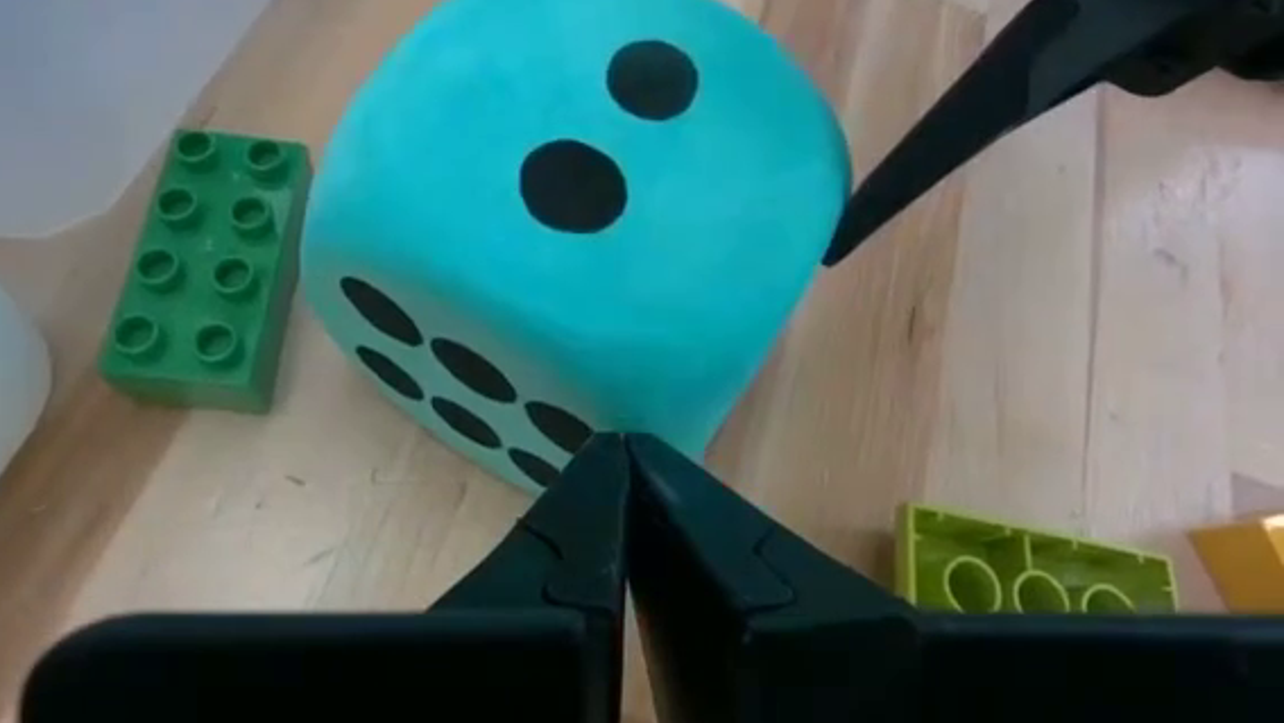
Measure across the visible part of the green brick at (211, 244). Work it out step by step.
Actual size ≈ 6.5 cm
Edge pixels: (181, 403), (232, 134)
Size in pixels = √((232 − 181)² + (403 − 134)²) = 274 px
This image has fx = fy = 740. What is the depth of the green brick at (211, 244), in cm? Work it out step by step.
Depth = focal length × actual size ÷ size in pixels = 740 × 6.5 ÷ 274 = 17.6 cm
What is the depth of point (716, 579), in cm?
6.4
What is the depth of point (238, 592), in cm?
15.6
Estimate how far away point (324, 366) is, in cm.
17.8
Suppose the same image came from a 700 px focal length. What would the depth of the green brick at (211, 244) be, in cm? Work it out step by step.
Depth = focal length × actual size ÷ size in pixels = 700 × 6.5 ÷ 274 = 16.6 cm
